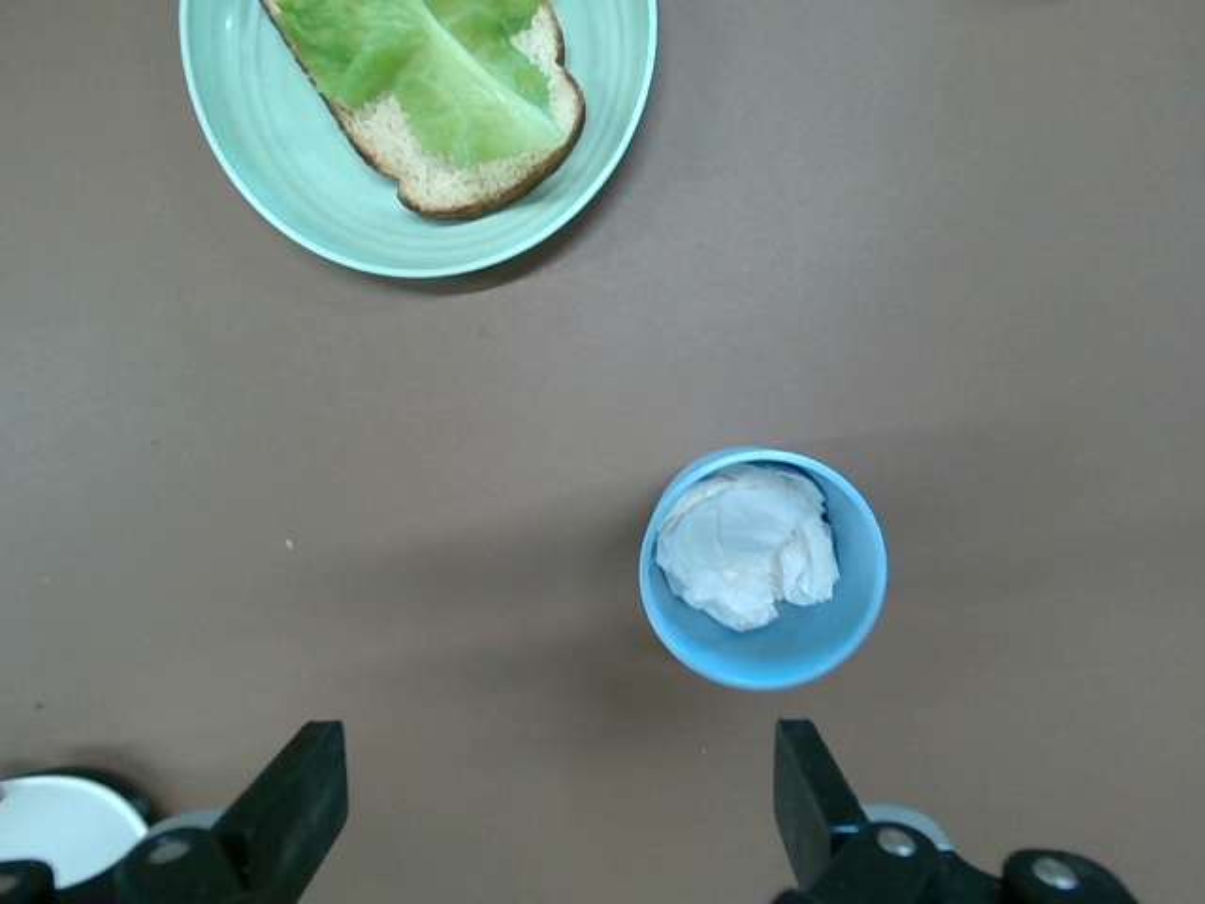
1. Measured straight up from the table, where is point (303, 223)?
about 0.7 inches
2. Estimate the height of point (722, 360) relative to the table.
about 0.0 inches
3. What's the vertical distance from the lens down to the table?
about 13.2 inches
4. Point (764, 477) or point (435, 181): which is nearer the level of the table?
point (435, 181)
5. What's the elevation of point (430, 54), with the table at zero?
about 1.6 inches
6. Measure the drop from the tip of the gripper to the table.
about 7.1 inches
